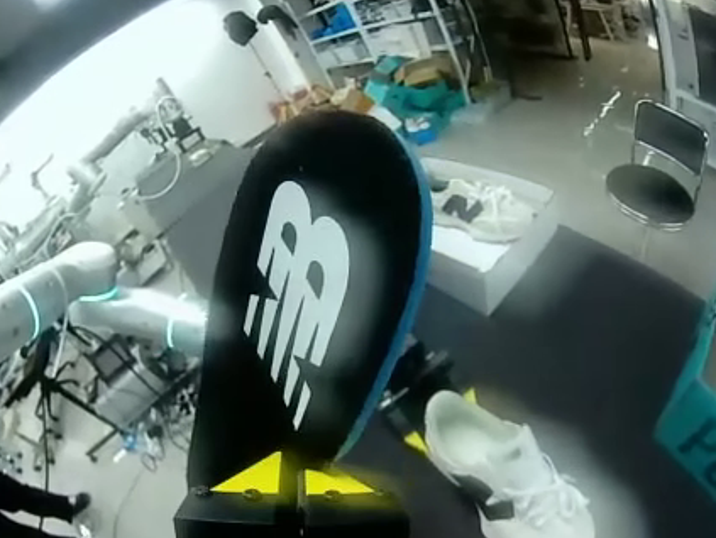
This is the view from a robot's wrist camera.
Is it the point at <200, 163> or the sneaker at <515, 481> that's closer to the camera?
the sneaker at <515, 481>

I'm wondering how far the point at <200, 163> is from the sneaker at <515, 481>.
approximately 8.3 feet

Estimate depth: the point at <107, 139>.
approximately 3.7 feet

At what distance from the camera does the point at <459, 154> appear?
approximately 8.7 feet

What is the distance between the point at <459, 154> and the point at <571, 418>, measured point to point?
approximately 8.3 feet

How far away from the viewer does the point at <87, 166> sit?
approximately 3.4 feet

